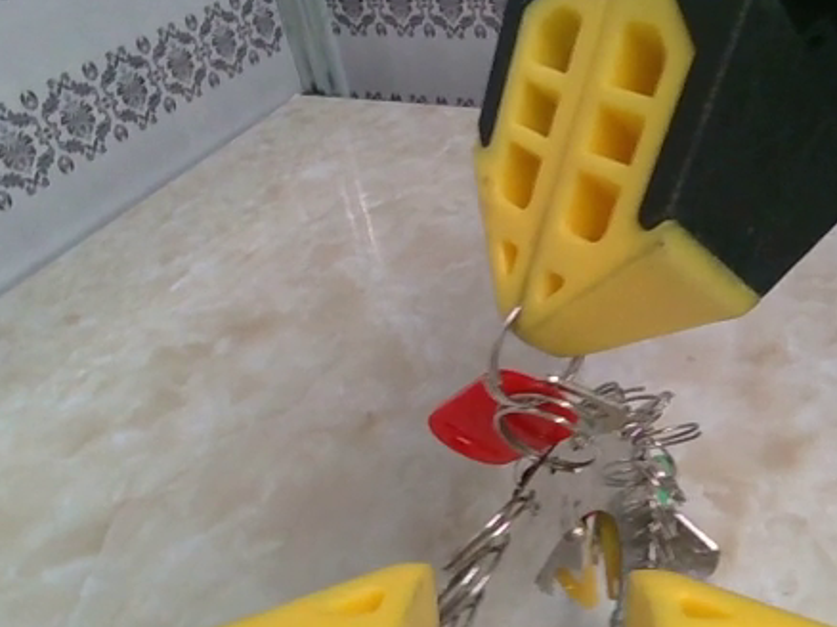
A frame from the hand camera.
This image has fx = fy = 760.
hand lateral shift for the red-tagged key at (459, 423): left: 1.6 cm
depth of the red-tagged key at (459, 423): 16.9 cm
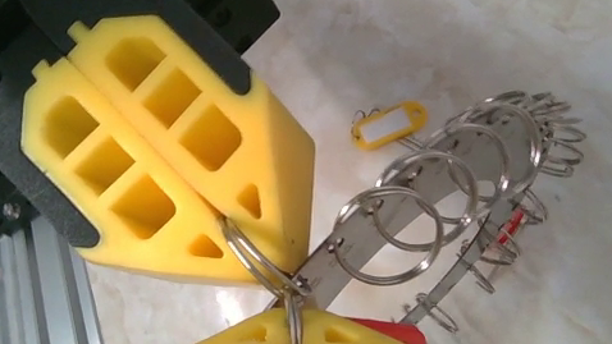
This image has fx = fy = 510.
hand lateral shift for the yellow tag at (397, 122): right: 6.2 cm
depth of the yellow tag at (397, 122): 31.0 cm
